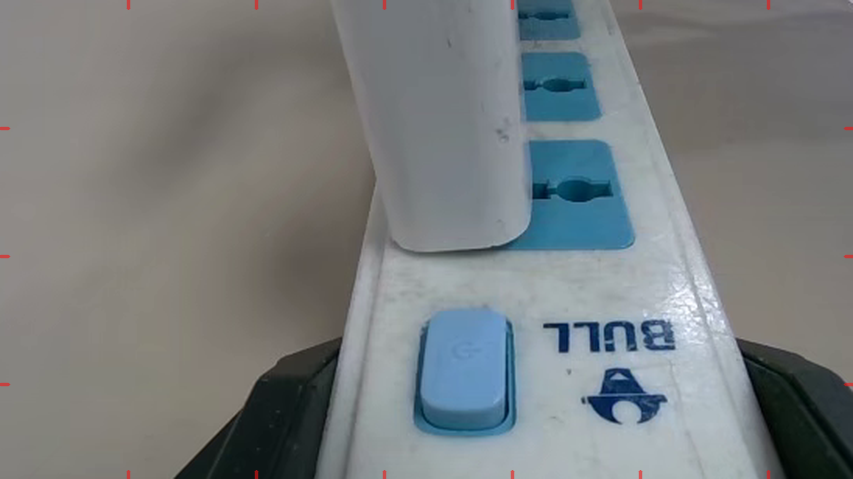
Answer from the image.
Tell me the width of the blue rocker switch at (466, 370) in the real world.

13 mm

